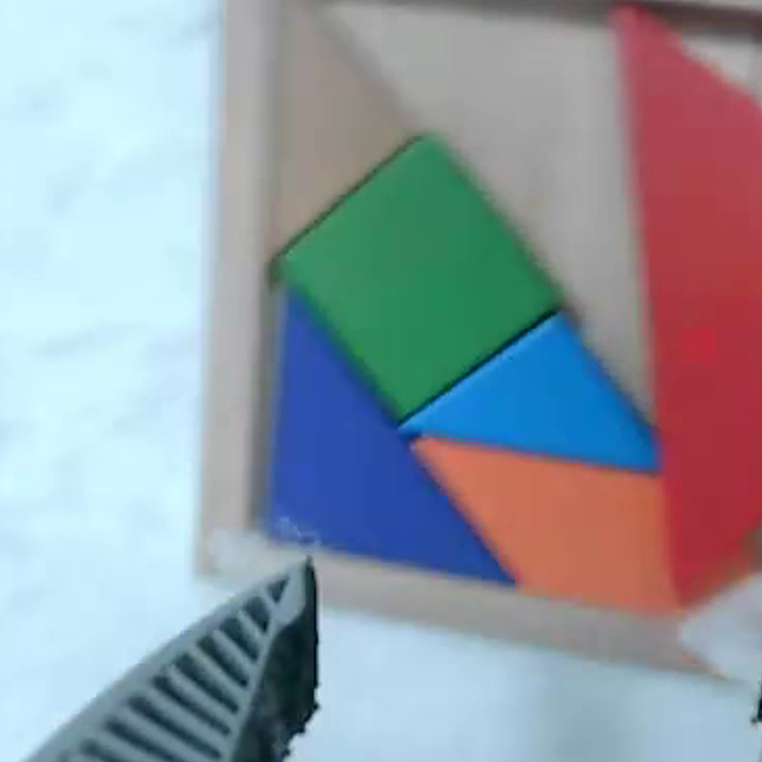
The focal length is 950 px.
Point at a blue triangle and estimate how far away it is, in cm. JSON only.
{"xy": [541, 398], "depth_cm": 17.7}
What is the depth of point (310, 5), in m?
0.171
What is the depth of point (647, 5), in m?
0.162
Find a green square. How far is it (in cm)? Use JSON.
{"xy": [415, 273], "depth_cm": 17.4}
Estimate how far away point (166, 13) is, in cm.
17.5
